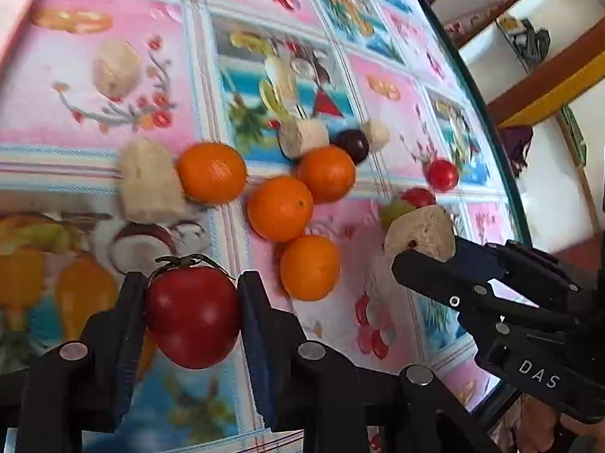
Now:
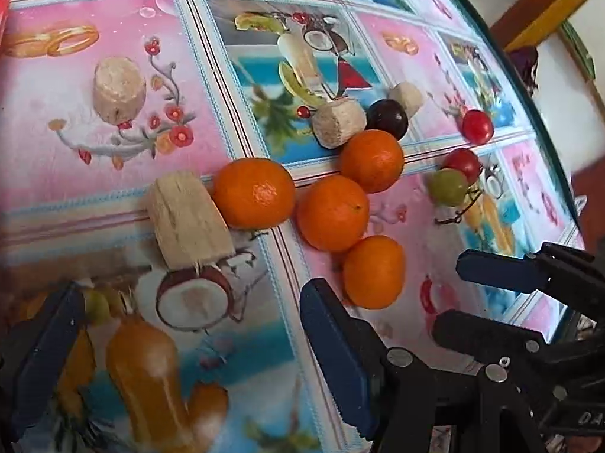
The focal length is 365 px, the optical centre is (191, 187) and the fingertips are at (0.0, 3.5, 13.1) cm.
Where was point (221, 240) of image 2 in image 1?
[174, 199]
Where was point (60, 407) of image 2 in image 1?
[4, 319]
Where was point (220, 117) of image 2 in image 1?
[199, 111]
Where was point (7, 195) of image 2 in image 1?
[4, 132]
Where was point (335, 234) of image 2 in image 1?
[278, 225]
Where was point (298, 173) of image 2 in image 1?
[257, 171]
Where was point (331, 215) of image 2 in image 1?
[277, 207]
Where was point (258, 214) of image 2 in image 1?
[210, 188]
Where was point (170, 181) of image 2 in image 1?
[143, 145]
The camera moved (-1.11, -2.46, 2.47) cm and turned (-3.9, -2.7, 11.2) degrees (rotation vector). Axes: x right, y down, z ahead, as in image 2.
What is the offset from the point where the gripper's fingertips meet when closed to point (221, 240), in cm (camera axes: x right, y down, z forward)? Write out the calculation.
Same point in image 1: (174, 199)
Lens distortion: small
Without the rotation = (174, 199) rotated by (3.9, 2.7, -11.2) degrees = (191, 176)
Disparity in y = 176 - 240 = -64 px
Pixels from centre = 176 - 187 = -11 px
Depth = (focal length * move down - pixels from centre * move ahead) / disparity = (365 * (-2.46) - (-11) * 2.47) / (-64) = (-897.9 - (-27.17)) / (-64) = -870.73 / (-64) = 13.6 cm
Right of the camera = (x - centre x) * depth / focal length = (221 - 191) * 13.6 / 365 = 1.1 cm
Down from the camera = (y - centre y) * depth / focal length = (240 - 187) * 13.6 / 365 = 2.0 cm
Offset = (right, down, depth) - fingertips = (1.1, 2.0, 13.6) - (0.0, 3.5, 13.1) = (1.1, -1.5, 0.5) cm
If I closed now, would that point be between the fingertips? maybe
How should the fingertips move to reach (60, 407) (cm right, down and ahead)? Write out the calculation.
Same point in image 1: (4, 319)
Lens distortion: too large to triangulate
Depth by eye: about 11.7 cm
Right of the camera: about -5.1 cm
Down from the camera: about 8.6 cm
Offset = (right, down, depth) - fingertips = (-5.1, 8.6, 11.7) - (0.0, 3.5, 13.1) = (-5.1, 5.1, -1.4) cm
If I closed now, would that point be between the fingertips? no
